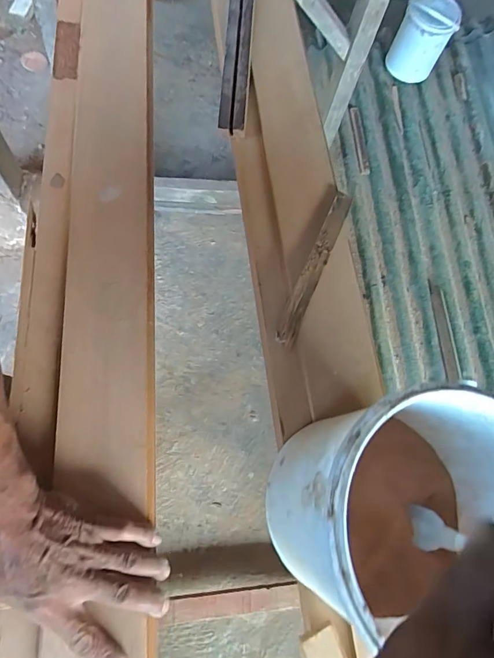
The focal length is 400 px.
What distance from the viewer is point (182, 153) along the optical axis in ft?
5.240

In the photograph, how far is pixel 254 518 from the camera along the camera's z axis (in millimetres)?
1224

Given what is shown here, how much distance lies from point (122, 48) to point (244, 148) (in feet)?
0.919

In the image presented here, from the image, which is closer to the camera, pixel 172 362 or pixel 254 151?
pixel 254 151

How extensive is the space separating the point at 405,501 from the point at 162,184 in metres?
1.293

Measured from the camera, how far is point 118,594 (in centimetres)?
33.9

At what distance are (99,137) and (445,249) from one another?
123.8 centimetres

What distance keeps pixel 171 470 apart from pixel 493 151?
1659mm

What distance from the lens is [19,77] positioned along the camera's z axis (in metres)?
1.574

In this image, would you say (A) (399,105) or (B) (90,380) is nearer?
(B) (90,380)

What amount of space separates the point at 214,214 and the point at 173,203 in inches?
6.12

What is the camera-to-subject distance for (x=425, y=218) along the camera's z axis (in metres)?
1.429

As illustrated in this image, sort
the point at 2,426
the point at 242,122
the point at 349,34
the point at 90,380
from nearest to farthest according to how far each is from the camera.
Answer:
the point at 2,426 < the point at 90,380 < the point at 242,122 < the point at 349,34

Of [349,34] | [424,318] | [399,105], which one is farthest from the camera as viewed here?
[399,105]

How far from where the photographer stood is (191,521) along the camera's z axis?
1200mm

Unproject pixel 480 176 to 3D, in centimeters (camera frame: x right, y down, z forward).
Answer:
(87.2, -57.1, 151.0)

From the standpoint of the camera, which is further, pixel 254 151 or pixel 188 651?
pixel 188 651

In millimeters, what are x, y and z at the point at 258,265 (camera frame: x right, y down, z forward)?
(15, -82, 516)

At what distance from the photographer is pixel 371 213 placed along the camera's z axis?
1.417 meters

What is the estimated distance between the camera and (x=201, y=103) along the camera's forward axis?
1655 mm

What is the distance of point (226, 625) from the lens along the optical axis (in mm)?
1141

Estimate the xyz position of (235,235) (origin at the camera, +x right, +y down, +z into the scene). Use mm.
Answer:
(-43, -361, 1554)

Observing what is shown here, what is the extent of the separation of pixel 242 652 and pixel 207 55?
7.281ft
